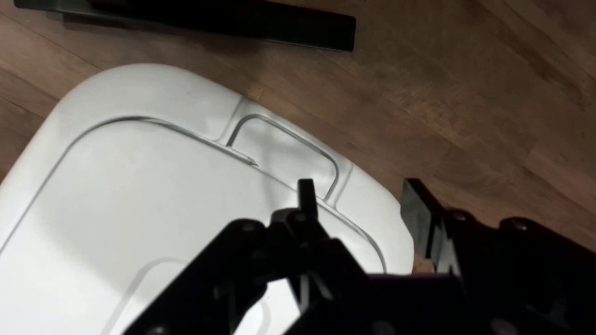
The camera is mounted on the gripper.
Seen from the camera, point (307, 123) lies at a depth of 79.4 centimetres.
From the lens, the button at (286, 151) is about 25.9 centimetres away.
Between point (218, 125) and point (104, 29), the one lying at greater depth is point (104, 29).
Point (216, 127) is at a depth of 25.0 centimetres.
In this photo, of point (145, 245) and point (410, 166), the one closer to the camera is point (145, 245).
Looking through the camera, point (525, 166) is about 92.5 centimetres away.
